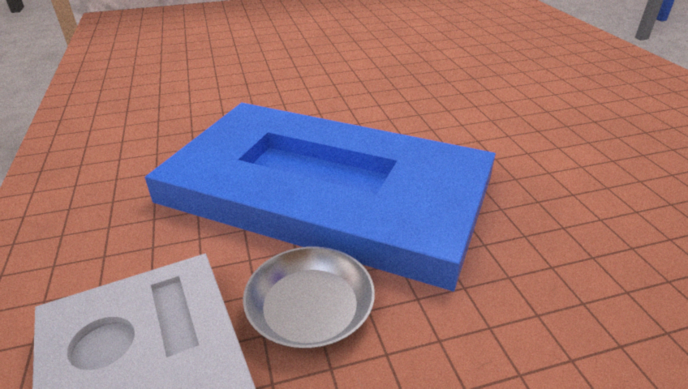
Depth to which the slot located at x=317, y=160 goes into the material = 1.1 centimetres
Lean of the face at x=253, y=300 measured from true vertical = 42 degrees
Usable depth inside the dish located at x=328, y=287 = 0.8 centimetres
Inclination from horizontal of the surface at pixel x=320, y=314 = 0 degrees
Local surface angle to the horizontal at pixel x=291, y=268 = 41 degrees
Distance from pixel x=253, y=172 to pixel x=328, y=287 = 8.6 centimetres
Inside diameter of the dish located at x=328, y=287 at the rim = 5.5 centimetres
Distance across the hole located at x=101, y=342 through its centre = 2.4 centimetres
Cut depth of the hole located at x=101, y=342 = 0.5 centimetres
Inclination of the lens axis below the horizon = 37 degrees
